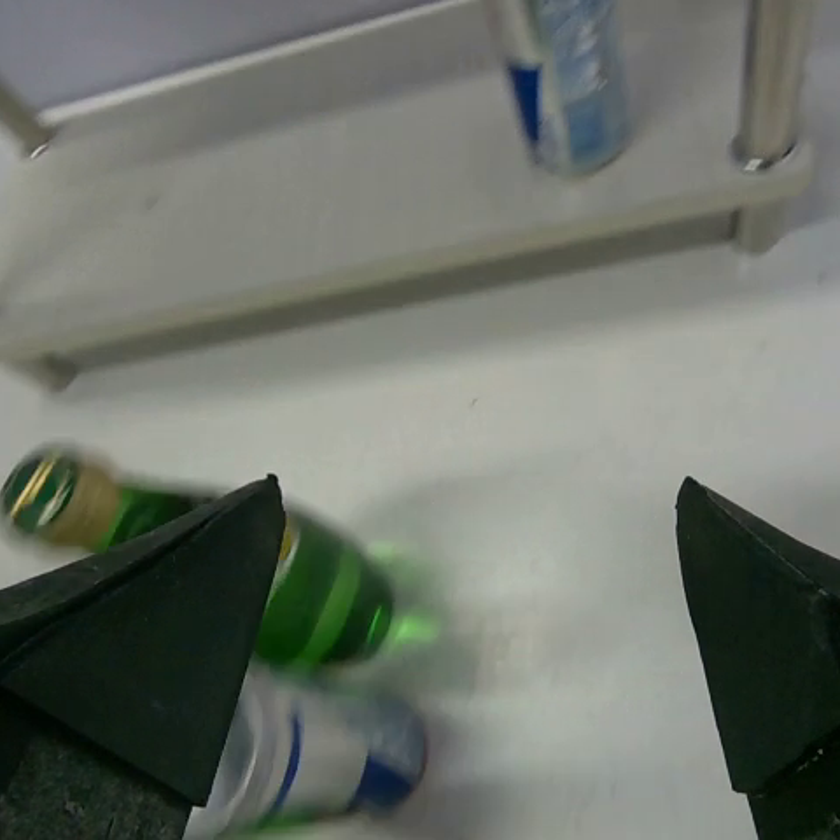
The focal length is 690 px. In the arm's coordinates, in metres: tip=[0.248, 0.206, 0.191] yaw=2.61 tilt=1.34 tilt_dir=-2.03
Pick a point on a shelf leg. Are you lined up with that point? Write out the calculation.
Shelf leg: pixel (779, 25)
Going straight down, the gripper lands at: (608, 632)
Gap right in the picture ≈ 0.098 m
Gap up in the picture ≈ 0.203 m
Picture right, in the arm's axes = (cos(yaw), sin(yaw)) = (cos(2.61), sin(2.61)) = (-0.862, 0.507)
Picture up, in the arm's axes = (-sin(yaw), cos(yaw)) = (-0.507, -0.862)
Move = gap right × picture right + gap up × picture up = 0.098 × (-0.862, 0.507) + 0.203 × (-0.507, -0.862) = (-0.187, -0.125) m
New position = tip + move = (0.248, 0.206) + (-0.187, -0.125) = (0.061, 0.081) m
Distance to move = √((-0.187)² + (-0.125)²) = 0.225 m
Lined up (within 0.02 m)? 0.225 ≥ 0.02, so no
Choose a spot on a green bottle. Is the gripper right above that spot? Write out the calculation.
Green bottle: pixel (329, 613)
Going straight down, the gripper lands at: (608, 632)
Gap right in the picture ≈ -0.107 m
Gap up in the picture ≈ 0.002 m
Picture right, in the arm's axes = (cos(yaw), sin(yaw)) = (cos(2.61), sin(2.61)) = (-0.862, 0.507)
Picture up, in the arm's axes = (-sin(yaw), cos(yaw)) = (-0.507, -0.862)
Move = gap right × picture right + gap up × picture up = -0.107 × (-0.862, 0.507) + 0.002 × (-0.507, -0.862) = (0.091, -0.056) m
New position = tip + move = (0.248, 0.206) + (0.091, -0.056) = (0.339, 0.150) m
Distance to move = √(0.091² + (-0.056)²) = 0.107 m
Lined up (within 0.02 m)? 0.107 ≥ 0.02, so no
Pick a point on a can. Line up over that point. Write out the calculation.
Can: pixel (559, 44)
Going straight down, the gripper lands at: (608, 632)
Gap right in the picture ≈ 0.013 m, after correcting for the viewing angle (in raw pixels, the point is left of the landing spot)
Gap up in the picture ≈ 0.214 m
Picture right, in the arm's axes = (cos(yaw), sin(yaw)) = (cos(2.61), sin(2.61)) = (-0.862, 0.507)
Picture up, in the arm's axes = (-sin(yaw), cos(yaw)) = (-0.507, -0.862)
Move = gap right × picture right + gap up × picture up = 0.013 × (-0.862, 0.507) + 0.214 × (-0.507, -0.862) = (-0.120, -0.178) m
New position = tip + move = (0.248, 0.206) + (-0.120, -0.178) = (0.128, 0.028) m
Distance to move = √((-0.120)² + (-0.178)²) = 0.215 m
Already lined up (within 0.02 m)? 0.215 ≥ 0.02, so no
